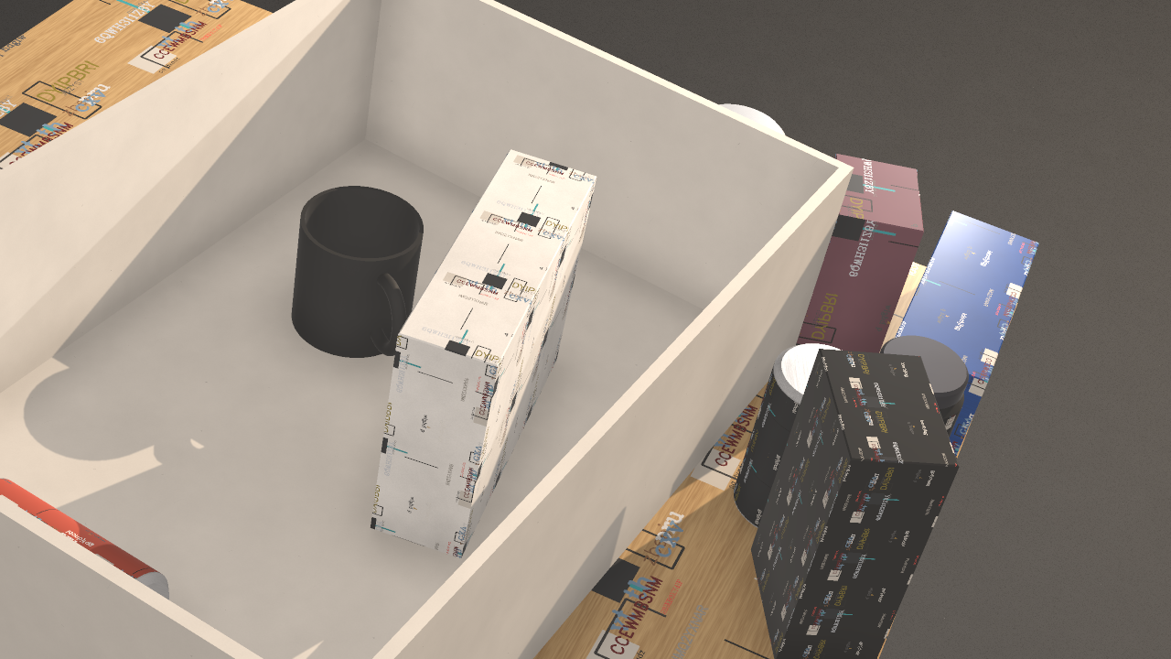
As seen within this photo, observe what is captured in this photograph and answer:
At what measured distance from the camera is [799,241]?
1208mm

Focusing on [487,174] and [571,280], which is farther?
[487,174]

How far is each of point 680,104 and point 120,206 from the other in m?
0.396

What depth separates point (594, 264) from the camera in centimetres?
139.5

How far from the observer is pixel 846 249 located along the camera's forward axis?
129.9 centimetres

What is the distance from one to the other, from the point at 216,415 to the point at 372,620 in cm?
19.8

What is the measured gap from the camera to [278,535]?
1.126m

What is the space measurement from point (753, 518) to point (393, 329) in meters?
0.271

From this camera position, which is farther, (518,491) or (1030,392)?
(1030,392)

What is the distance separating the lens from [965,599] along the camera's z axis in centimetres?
230.2

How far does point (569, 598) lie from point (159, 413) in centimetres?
30.5

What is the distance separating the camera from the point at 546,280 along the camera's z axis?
1119 millimetres

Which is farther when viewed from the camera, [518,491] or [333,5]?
[333,5]

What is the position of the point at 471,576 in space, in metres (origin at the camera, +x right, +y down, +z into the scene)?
(-0.057, 0.124, 0.905)

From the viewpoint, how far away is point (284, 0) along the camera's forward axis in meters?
3.119

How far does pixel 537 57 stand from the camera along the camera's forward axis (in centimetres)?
133.7

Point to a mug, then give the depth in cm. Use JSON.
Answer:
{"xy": [350, 287], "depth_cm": 122.3}

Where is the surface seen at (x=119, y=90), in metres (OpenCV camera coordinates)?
(-0.378, -0.194, 1.466)
